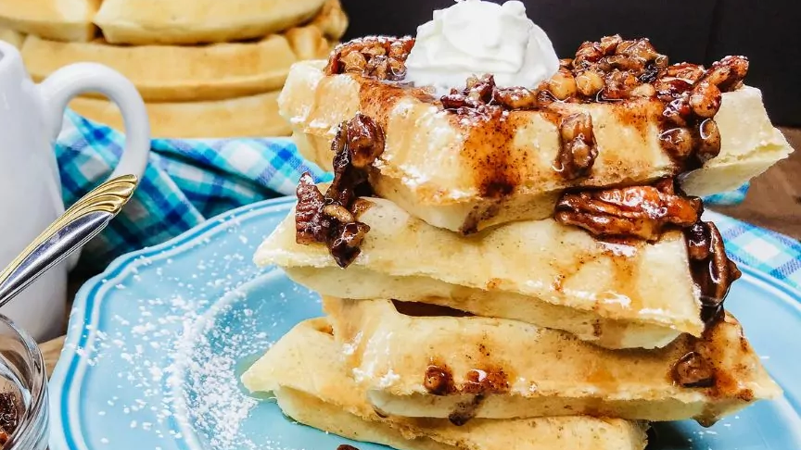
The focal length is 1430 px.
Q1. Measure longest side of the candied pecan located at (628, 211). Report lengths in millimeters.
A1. 34 mm

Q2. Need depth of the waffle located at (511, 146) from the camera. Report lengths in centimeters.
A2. 33.3 cm

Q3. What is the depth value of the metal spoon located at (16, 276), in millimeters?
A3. 366 mm

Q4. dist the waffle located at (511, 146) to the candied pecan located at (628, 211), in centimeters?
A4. 3.4 cm

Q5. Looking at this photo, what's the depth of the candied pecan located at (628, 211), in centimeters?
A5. 34.1 cm

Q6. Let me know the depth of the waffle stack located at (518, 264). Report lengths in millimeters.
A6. 344 mm

